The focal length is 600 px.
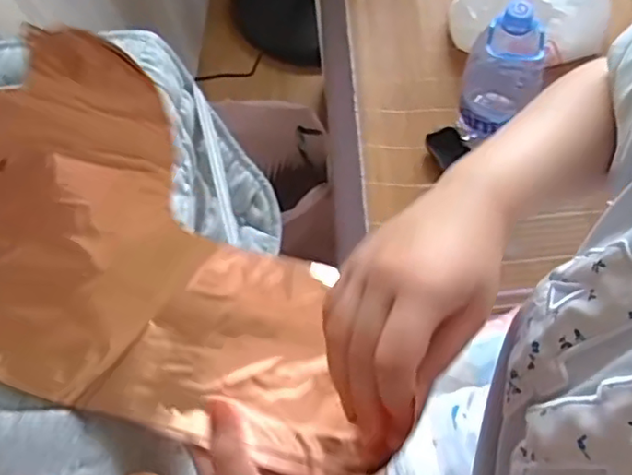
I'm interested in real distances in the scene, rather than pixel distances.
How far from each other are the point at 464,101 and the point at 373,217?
0.661 ft

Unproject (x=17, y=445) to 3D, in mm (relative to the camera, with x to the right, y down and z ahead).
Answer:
(-179, 123, 401)

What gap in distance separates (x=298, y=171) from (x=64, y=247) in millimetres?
691

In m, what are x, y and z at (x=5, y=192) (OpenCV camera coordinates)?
(-0.224, -0.035, 0.463)

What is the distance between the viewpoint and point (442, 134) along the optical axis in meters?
0.842

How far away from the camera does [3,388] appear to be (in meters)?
0.414

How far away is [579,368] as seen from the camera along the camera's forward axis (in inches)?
12.36

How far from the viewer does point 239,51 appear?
140.0 centimetres

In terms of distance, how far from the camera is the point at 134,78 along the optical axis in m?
0.437

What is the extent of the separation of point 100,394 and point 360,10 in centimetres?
73.9

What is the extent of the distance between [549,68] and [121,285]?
0.728m

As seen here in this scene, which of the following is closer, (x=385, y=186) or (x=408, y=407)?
(x=408, y=407)

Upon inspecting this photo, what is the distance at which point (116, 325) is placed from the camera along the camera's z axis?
16.83 inches

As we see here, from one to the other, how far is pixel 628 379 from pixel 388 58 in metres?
0.730

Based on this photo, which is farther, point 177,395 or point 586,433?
point 177,395

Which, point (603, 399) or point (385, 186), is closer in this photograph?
point (603, 399)

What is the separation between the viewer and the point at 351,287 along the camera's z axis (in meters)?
0.329

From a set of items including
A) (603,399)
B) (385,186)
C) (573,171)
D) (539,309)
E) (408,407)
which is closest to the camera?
(603,399)

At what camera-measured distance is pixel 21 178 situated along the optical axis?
46.5cm

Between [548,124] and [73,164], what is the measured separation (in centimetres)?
35.0

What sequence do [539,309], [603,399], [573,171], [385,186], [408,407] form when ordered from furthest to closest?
[385,186], [573,171], [539,309], [408,407], [603,399]

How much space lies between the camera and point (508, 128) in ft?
1.380

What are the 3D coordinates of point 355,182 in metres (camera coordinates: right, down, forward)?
(0.060, -0.084, 0.897)
